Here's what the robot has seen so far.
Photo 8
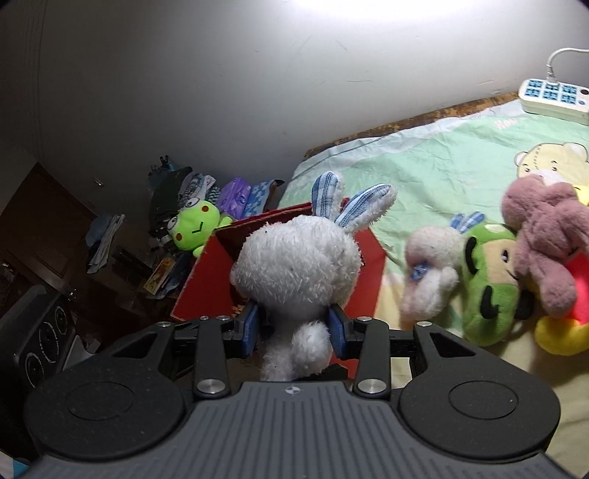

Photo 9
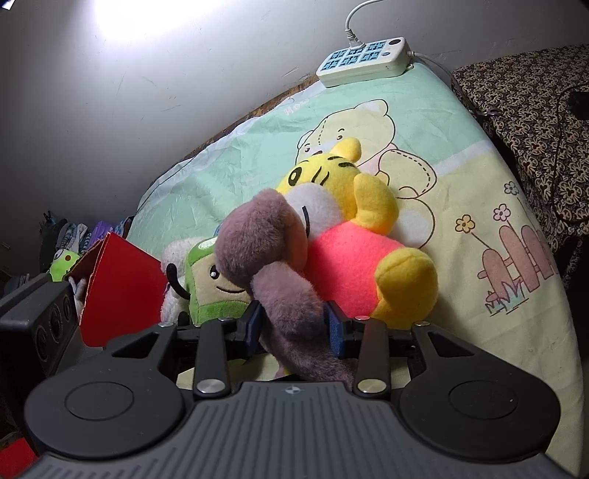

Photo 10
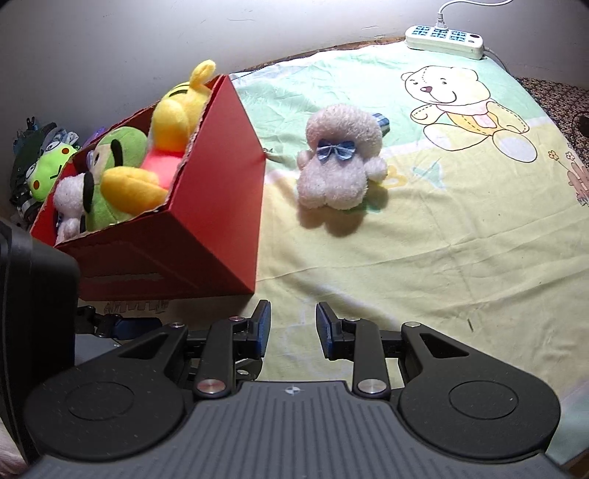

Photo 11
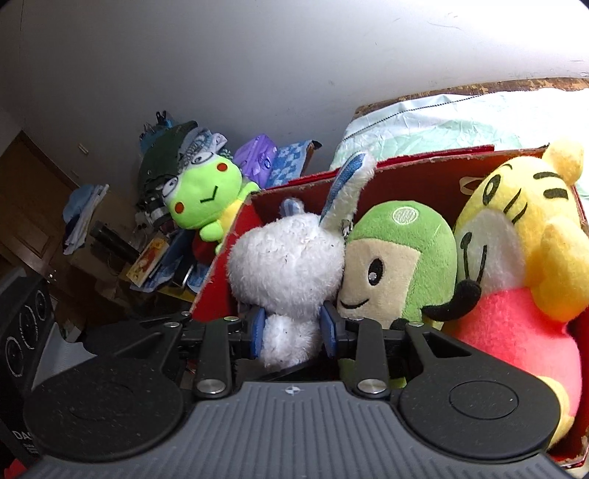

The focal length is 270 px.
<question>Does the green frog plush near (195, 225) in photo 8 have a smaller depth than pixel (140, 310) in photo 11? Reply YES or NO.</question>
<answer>YES</answer>
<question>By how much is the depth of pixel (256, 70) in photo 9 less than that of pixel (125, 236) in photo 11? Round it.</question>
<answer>49 centimeters</answer>
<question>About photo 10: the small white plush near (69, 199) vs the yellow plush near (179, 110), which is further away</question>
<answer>The small white plush</answer>
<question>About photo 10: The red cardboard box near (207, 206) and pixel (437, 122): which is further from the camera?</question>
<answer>Pixel (437, 122)</answer>
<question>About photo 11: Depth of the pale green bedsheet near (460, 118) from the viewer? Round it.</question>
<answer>About 36 centimeters</answer>
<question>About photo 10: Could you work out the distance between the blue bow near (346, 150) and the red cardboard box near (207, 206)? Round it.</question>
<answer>About 14 centimeters</answer>
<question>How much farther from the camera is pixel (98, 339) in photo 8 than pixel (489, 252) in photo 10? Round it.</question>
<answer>164 centimeters</answer>
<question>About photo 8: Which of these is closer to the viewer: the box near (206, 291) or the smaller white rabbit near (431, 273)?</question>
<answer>The smaller white rabbit</answer>
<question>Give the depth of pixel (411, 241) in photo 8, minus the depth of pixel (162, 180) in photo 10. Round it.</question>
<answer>14 centimeters</answer>
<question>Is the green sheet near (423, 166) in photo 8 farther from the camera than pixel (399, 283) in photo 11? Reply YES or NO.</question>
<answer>YES</answer>
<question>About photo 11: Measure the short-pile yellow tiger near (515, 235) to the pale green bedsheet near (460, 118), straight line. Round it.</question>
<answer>About 36 centimeters</answer>
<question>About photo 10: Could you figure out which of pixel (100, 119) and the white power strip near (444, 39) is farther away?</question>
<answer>Pixel (100, 119)</answer>
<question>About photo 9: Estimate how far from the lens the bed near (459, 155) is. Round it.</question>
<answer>About 24 centimeters</answer>
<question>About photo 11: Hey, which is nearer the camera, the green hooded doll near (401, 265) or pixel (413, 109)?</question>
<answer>The green hooded doll near (401, 265)</answer>
